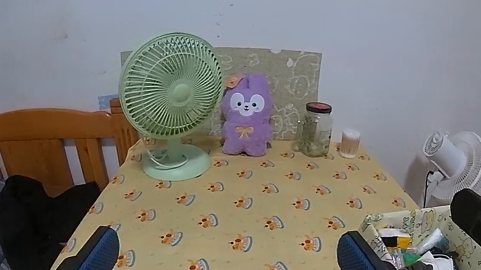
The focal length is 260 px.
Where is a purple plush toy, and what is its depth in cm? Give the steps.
Location: (246, 116)
Opposite edges: (247, 74), (247, 155)
Span in the image = 155 - 74 = 81 px
Actual span ≈ 22.6 cm
Distance = focal length · actual span / span in the image = 260 · 22.6 / 81 = 72.5 cm
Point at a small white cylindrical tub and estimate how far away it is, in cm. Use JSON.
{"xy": [349, 143], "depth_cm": 69.0}
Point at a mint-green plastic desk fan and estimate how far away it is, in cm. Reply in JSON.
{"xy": [171, 107], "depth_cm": 48.3}
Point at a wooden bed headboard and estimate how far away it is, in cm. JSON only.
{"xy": [44, 145], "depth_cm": 79.9}
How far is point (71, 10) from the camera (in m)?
0.634
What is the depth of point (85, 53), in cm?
69.7
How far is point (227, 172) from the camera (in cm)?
63.3
